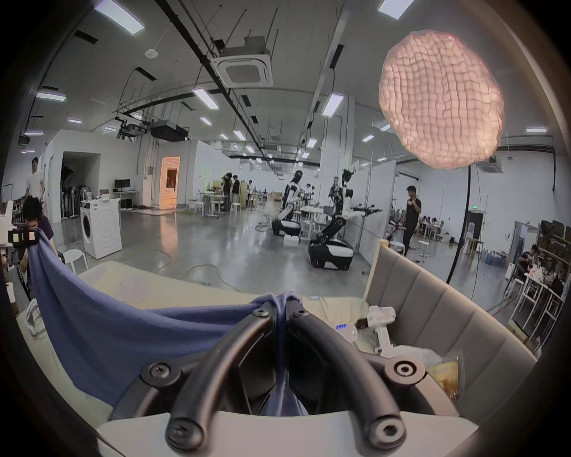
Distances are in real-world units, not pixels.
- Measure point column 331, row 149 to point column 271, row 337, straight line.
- 623 cm.
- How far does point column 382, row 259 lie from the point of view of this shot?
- 83 cm.
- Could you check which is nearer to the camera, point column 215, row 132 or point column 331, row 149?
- Point column 331, row 149.
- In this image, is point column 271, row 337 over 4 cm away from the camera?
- Yes.
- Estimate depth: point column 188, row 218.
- 474 cm.
